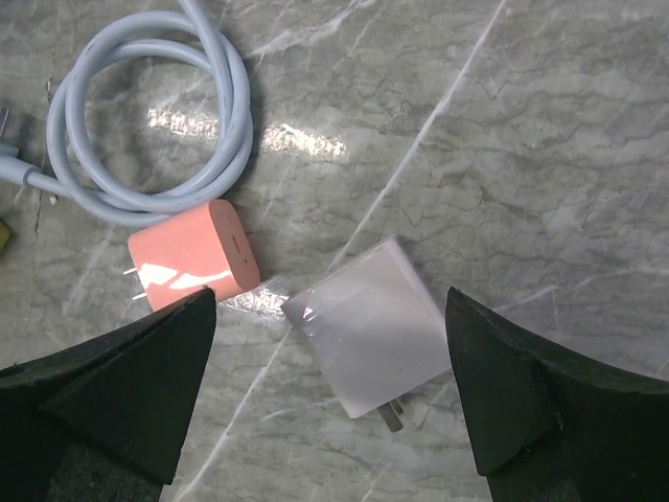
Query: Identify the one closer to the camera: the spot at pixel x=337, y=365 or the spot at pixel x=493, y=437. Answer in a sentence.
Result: The spot at pixel x=493, y=437 is the nearer one.
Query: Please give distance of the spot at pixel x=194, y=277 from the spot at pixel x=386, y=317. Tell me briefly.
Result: Straight line: 3.2 inches.
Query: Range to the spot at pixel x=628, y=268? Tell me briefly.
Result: Around 6.7 inches.
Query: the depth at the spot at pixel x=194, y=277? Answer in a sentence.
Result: I'd estimate 6.8 inches.
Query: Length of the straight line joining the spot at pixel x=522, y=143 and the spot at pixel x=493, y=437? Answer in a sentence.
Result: They're about 4.8 inches apart.
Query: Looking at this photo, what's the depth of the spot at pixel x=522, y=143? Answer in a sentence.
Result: It's roughly 6.8 inches from the lens.
